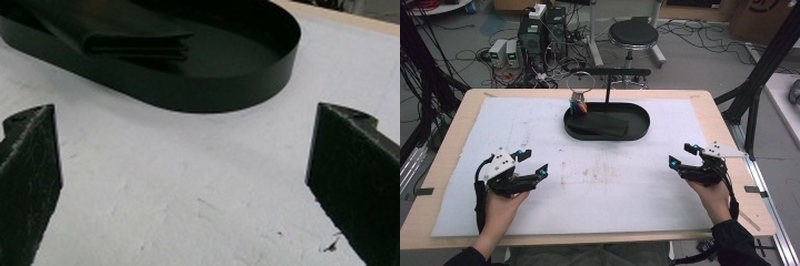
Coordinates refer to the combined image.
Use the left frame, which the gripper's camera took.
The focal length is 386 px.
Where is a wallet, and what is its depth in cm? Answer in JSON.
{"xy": [110, 27], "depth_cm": 27.5}
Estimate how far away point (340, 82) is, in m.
0.30
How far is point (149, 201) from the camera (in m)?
0.21
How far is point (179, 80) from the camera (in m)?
0.25
